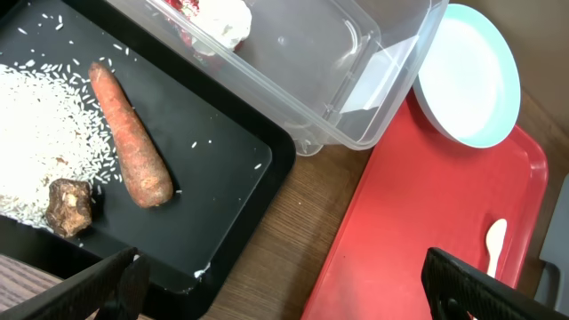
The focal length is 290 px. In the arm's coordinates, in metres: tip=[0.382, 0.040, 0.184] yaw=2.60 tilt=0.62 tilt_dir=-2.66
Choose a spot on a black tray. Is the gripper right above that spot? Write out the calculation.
Black tray: at (192, 232)
Where the gripper would land: (213, 207)
Offset right in the image ~ -0.019 m
Offset up in the image ~ -0.023 m
Image right, in the arm's axes = (cos(yaw), sin(yaw)) = (cos(2.60), sin(2.60)) = (-0.857, 0.516)
Image up, in the arm's axes = (-sin(yaw), cos(yaw)) = (-0.516, -0.857)
Move = offset right * image right + offset up * image up = -0.019 * (-0.857, 0.516) + (-0.023) * (-0.516, -0.857) = (0.028, 0.010) m
New position = tip + move = (0.382, 0.040) + (0.028, 0.010) = (0.410, 0.050) m
Length of the move = sqrt(0.028**2 + 0.010**2) = 0.030 m
Lined up (within 0.02 m)? 0.030 >= 0.02, so no
